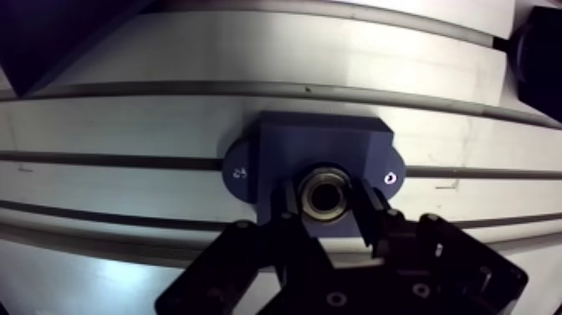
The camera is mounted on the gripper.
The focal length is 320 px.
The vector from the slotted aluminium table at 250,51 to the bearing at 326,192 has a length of 9.0 centimeters.
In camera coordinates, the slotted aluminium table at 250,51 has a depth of 17.3 centimeters.
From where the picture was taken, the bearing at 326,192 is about 18.0 centimeters away.
